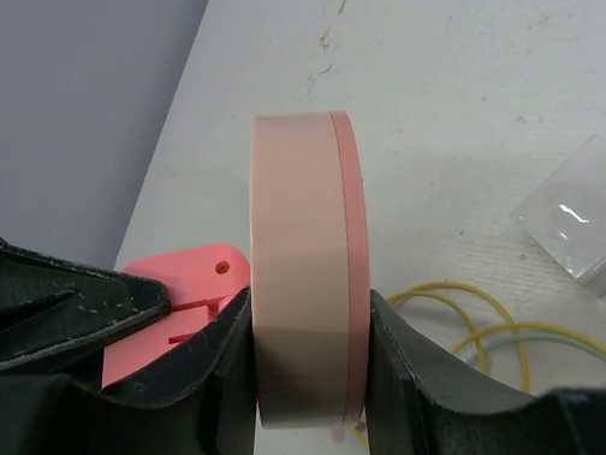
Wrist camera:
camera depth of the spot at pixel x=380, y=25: 40.5 centimetres
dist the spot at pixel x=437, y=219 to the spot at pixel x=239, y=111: 30.3 centimetres
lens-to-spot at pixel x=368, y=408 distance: 12.3 centimetres
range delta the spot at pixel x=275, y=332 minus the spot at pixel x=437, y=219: -19.6 centimetres
